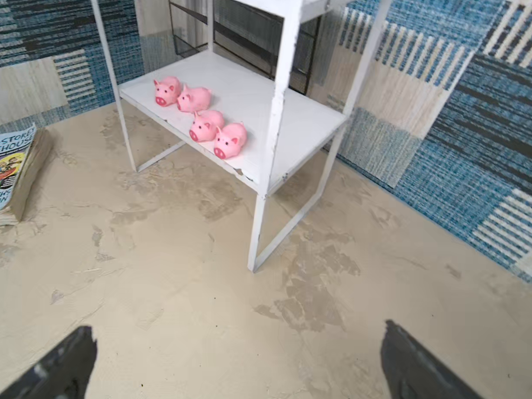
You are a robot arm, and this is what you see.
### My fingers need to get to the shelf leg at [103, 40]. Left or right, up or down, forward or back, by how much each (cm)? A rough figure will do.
left 18 cm; up 7 cm; forward 37 cm

